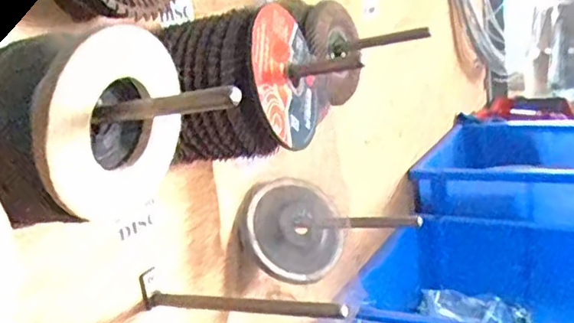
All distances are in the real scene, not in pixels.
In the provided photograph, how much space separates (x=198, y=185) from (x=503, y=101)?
97.0 cm

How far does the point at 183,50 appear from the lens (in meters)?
0.41

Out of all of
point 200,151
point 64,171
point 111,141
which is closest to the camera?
point 64,171

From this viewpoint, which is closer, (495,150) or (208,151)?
(208,151)

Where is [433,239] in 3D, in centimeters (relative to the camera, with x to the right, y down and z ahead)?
(21.4, 11.5, 89.3)

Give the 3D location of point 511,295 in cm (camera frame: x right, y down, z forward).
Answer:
(31.1, 18.6, 84.7)

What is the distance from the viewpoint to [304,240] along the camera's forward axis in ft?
1.74

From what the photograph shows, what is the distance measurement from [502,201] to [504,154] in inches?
10.41

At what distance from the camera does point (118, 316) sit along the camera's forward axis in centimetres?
41.7

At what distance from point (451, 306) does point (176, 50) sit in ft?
1.88

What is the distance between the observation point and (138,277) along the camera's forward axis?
43.1 centimetres

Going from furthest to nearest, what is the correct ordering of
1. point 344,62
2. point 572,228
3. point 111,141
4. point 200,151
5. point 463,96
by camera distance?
point 463,96 → point 572,228 → point 200,151 → point 344,62 → point 111,141

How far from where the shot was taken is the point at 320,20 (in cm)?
52.6

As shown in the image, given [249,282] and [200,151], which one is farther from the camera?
[249,282]

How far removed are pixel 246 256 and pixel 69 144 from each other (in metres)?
0.27

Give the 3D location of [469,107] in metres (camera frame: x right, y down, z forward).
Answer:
(0.367, -0.108, 1.229)

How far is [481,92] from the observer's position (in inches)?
49.54

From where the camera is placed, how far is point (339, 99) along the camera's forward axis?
0.55 m

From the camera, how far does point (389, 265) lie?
91.5 centimetres

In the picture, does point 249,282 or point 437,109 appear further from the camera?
point 437,109

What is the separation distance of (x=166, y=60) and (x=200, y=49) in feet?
0.25

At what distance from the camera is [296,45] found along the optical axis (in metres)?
0.43

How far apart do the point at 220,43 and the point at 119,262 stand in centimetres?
16.3
